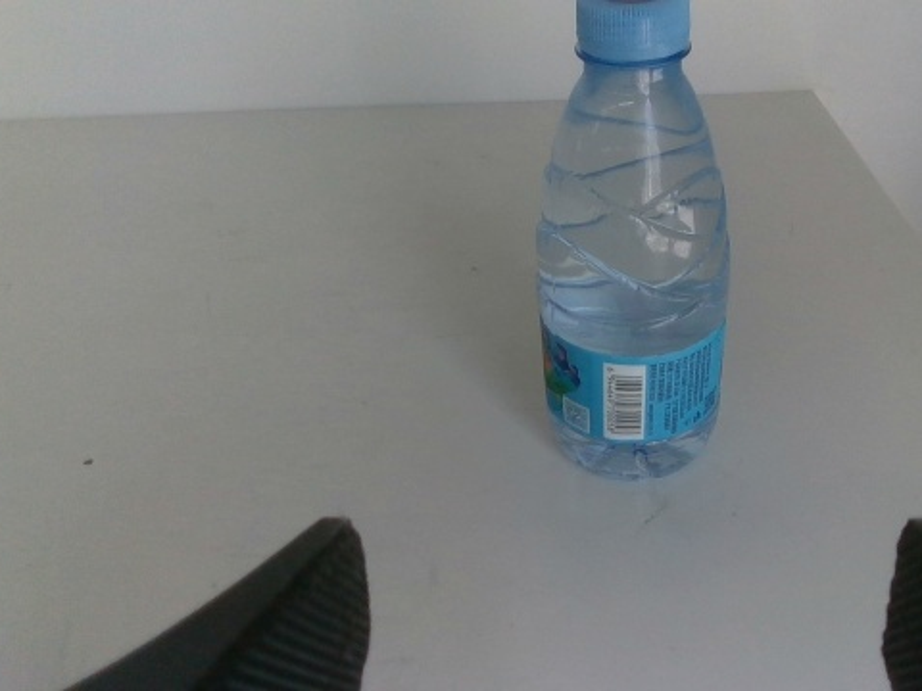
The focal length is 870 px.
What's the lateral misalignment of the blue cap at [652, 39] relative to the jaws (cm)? It comes to 1.0 centimetres to the right.
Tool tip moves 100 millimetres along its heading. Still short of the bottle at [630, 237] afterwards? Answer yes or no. Yes.
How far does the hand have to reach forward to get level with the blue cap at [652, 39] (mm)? Estimated 145 millimetres.
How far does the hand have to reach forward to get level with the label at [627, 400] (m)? Close to 0.164 metres.
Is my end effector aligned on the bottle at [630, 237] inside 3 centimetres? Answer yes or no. Yes.
